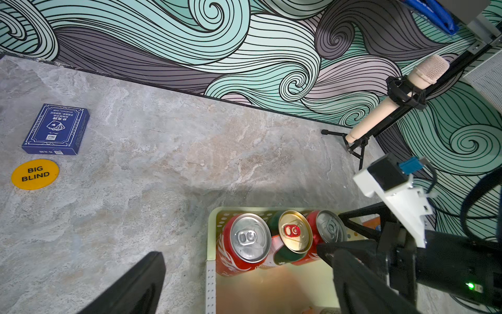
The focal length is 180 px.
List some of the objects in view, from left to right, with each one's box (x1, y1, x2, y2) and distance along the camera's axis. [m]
blue playing card box: [21, 104, 89, 155]; 0.293 m
white plastic basket: [205, 207, 339, 314]; 0.307 m
red soda can: [216, 213, 271, 277]; 0.209 m
green soda can: [260, 210, 313, 269]; 0.236 m
red soda can: [292, 210, 347, 265]; 0.262 m
black tripod stand: [321, 45, 491, 170]; 0.371 m
beige microphone: [345, 55, 449, 144]; 0.347 m

